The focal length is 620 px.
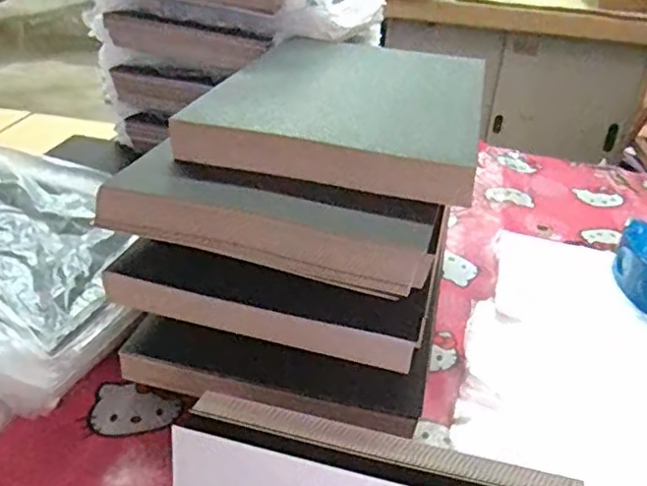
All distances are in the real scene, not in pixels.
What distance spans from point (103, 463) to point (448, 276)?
464 millimetres

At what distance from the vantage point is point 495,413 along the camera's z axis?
57.4cm

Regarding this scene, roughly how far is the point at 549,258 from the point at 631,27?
52.09 inches

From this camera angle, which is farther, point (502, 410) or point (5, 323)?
point (502, 410)

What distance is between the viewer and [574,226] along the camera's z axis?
925mm

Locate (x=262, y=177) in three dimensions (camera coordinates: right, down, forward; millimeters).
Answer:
(-53, -56, 536)

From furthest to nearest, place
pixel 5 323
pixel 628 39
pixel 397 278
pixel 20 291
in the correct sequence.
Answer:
pixel 628 39 > pixel 20 291 > pixel 5 323 > pixel 397 278

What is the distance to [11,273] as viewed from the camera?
58.1cm

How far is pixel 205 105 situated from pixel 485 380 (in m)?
0.366

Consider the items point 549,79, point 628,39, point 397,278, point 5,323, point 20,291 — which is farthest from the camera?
point 549,79

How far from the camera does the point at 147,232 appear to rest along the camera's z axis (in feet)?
1.585

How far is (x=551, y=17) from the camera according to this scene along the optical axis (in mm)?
1896

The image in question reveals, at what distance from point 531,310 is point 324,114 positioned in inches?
13.48

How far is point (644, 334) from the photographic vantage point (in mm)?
698

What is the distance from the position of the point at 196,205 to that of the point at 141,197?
42mm

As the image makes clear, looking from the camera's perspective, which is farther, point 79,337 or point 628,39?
point 628,39

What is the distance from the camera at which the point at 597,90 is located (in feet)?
6.538

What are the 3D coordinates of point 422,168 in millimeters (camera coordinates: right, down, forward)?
(77, -58, 485)

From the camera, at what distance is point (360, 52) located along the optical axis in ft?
2.476

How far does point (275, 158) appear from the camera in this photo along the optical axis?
0.522 m

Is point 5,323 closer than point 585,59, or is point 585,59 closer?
point 5,323

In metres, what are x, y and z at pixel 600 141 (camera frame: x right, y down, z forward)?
(0.918, -0.338, 2.073)

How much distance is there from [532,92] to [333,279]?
1820 mm
